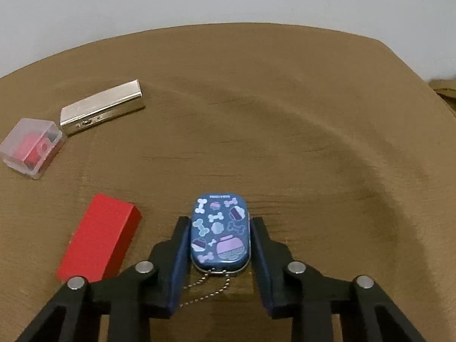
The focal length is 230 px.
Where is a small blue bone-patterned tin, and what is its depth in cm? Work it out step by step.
Location: (220, 240)
Endpoints: (191, 233), (249, 233)
Apparent size = 249 − 191 = 58 px
True size ≈ 2.6 cm
Depth = focal length × true size ÷ apparent size = 230 × 2.6 ÷ 58 = 10.3 cm
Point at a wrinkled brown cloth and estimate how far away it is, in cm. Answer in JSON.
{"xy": [358, 168], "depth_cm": 14.4}
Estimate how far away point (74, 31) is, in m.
0.320
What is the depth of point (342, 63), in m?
0.247
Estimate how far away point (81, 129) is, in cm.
18.0
